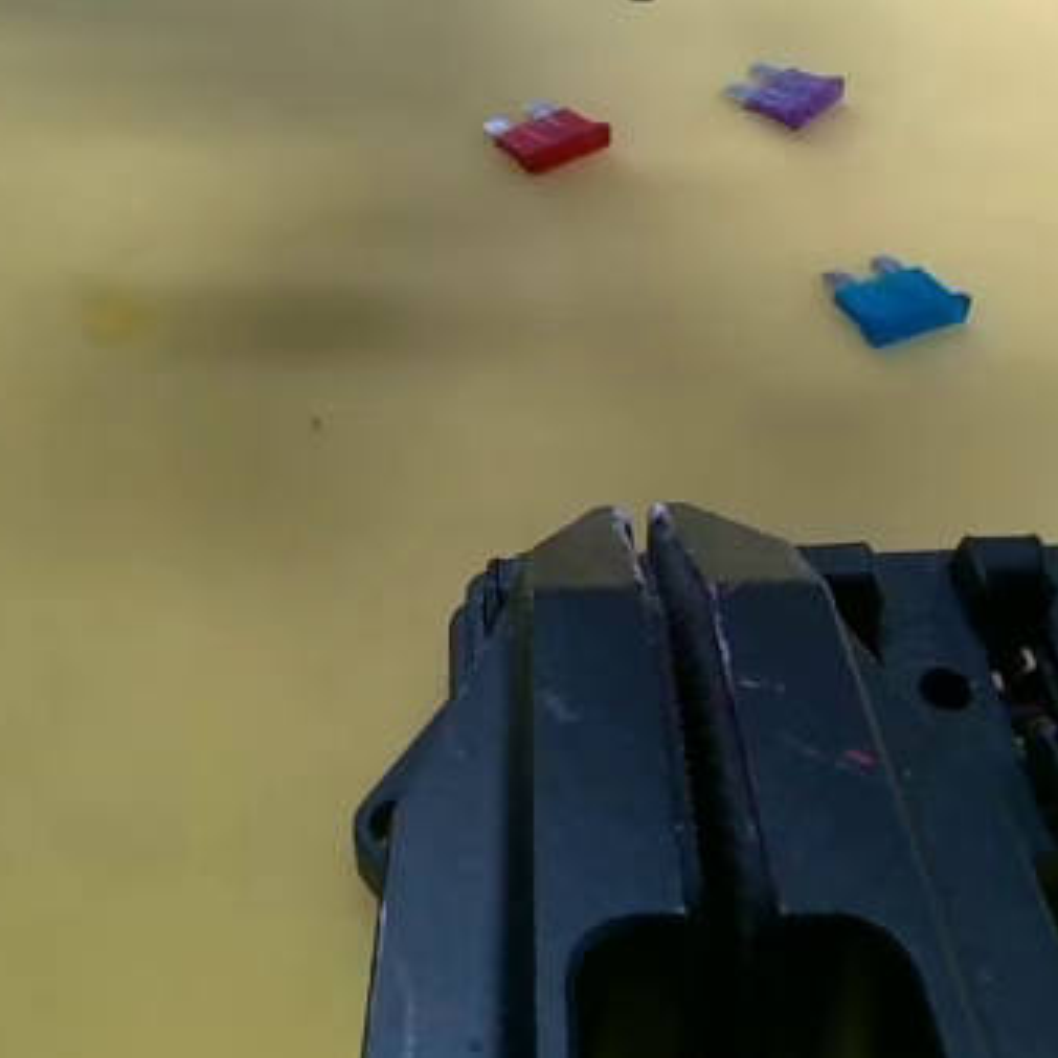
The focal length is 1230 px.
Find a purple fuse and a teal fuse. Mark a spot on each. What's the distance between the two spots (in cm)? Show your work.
Purple fuse: at (789, 95), depth ≈ 24.1 cm
Teal fuse: at (899, 299), depth ≈ 19.7 cm
Offset in the image plane ≈ 4.6 cm
Depth offset = 24.1 - 19.7 = 4.4 cm
Distance = √(offset in the image plane² + depth offset²) = √(4.6² + 4.4²) = 6.4 cm
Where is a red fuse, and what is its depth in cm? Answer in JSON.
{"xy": [550, 136], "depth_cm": 22.4}
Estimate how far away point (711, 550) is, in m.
0.085
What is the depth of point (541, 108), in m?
0.236
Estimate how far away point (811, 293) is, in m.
0.203
